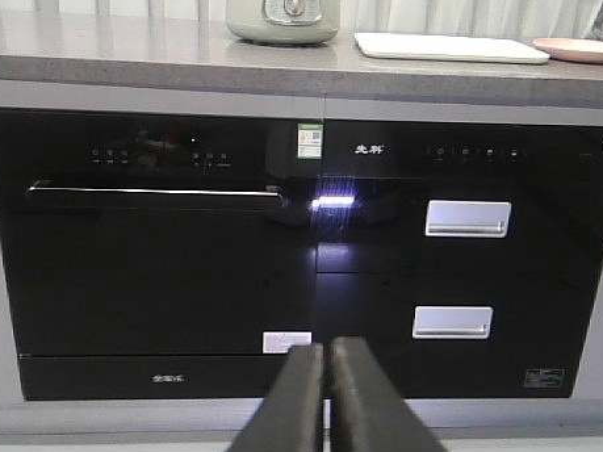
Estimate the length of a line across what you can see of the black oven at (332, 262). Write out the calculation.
Physical span ≈ 117.4 cm
Opposite edges: (3, 253), (599, 271)
Span in the image = √((599 − 3)² + (271 − 253)²) = 596 px
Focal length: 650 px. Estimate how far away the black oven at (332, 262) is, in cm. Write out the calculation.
Depth = focal length × physical span / span in the image = 650 × 117.4 / 596 = 128.0 cm
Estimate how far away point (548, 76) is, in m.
1.179
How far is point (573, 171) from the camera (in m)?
1.252
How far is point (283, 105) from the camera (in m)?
1.153
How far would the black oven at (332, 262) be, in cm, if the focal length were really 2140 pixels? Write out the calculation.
Depth = focal length × physical span / span in the image = 2140 × 117.4 / 596 = 421.5 cm
